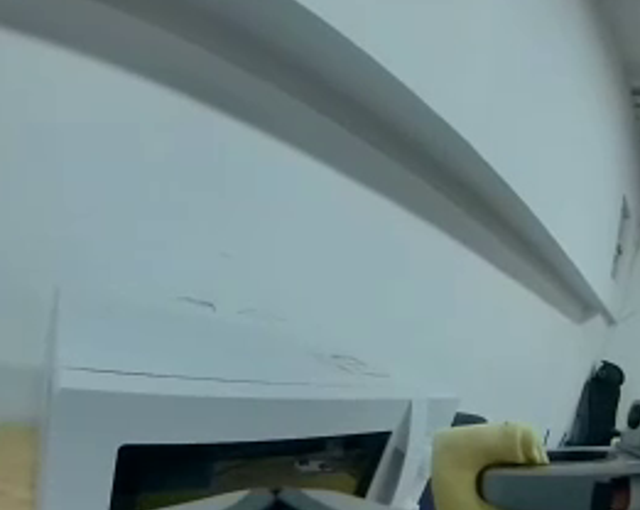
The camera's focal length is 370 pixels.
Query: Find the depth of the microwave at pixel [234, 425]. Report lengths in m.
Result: 0.230 m
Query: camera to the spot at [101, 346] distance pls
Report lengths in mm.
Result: 241 mm
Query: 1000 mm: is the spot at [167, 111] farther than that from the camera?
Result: No
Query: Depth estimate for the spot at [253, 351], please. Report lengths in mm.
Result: 368 mm
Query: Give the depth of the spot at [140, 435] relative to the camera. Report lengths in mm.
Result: 189 mm
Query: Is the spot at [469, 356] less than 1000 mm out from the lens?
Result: No
